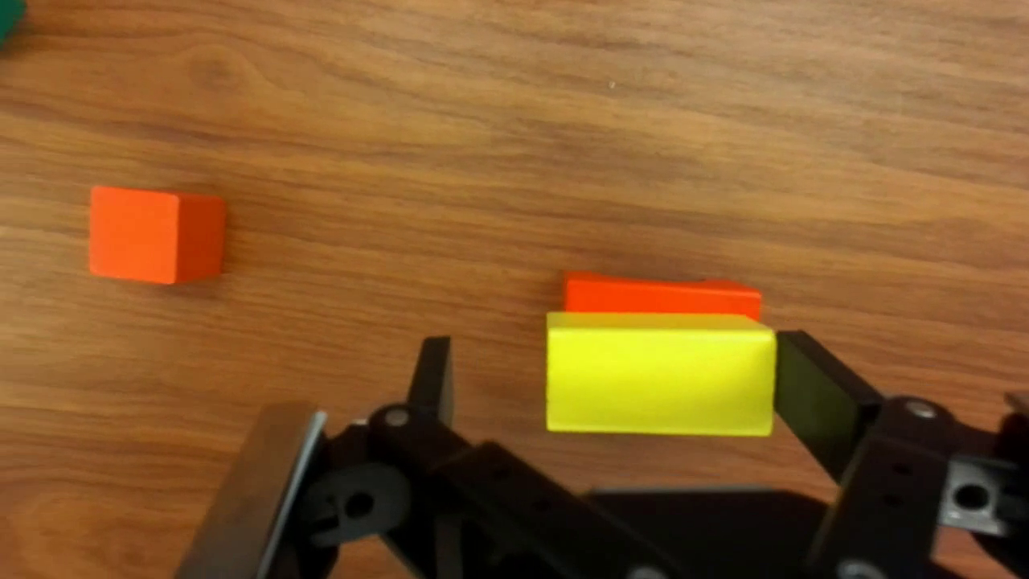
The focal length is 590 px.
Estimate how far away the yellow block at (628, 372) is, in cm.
15.1
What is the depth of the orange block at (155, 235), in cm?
19.9
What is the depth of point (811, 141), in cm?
21.0
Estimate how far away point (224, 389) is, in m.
0.237
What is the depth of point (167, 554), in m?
0.248
